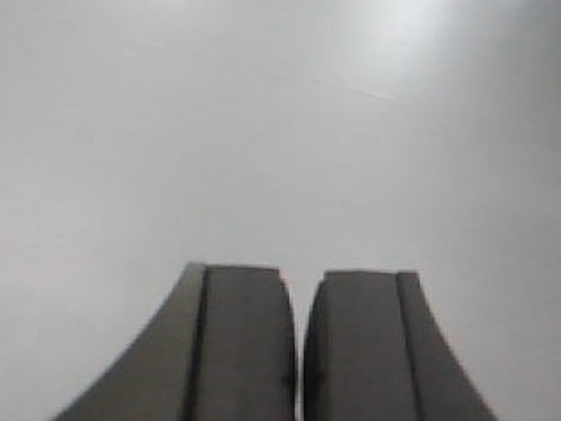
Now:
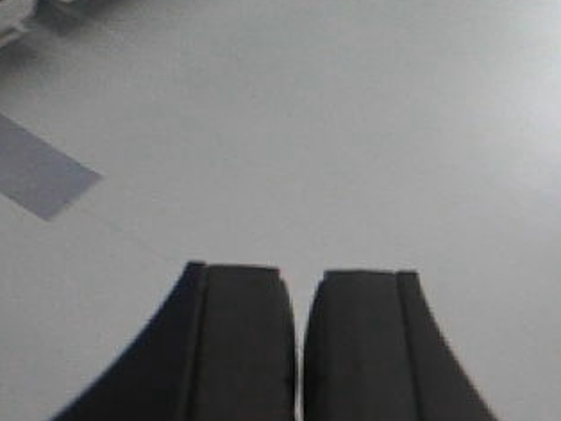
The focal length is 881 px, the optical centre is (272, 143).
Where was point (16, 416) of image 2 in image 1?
[17, 409]
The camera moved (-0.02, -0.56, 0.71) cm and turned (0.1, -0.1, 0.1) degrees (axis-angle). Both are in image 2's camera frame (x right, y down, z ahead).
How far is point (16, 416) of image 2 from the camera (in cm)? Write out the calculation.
Same point in image 1: (17, 409)
Lens distortion: small
Without the rotation = (17, 409) rotated by (-0.1, 0.1, -0.1) degrees = (19, 411)
Shift in y = 411 − 416 = -5 px, too small to triangulate
Estimated depth ≈ 118.4 cm
